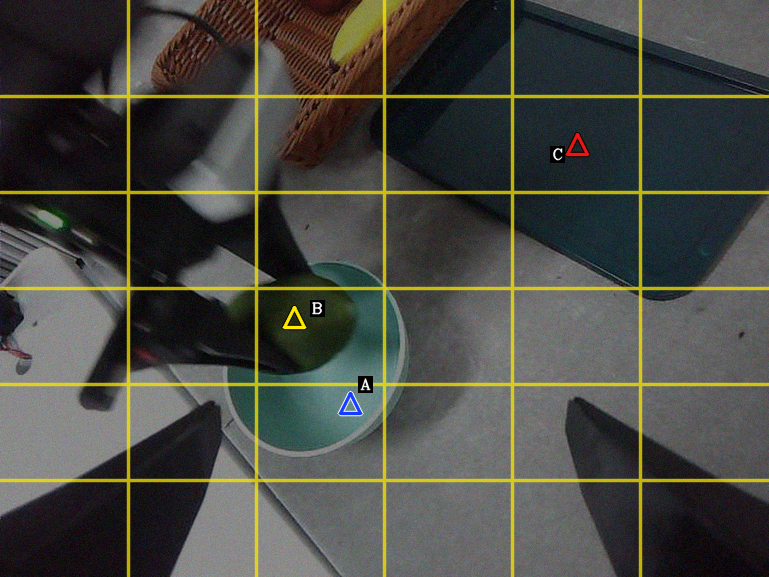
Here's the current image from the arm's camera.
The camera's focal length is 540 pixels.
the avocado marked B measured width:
5.6 cm
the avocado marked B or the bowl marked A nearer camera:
The avocado
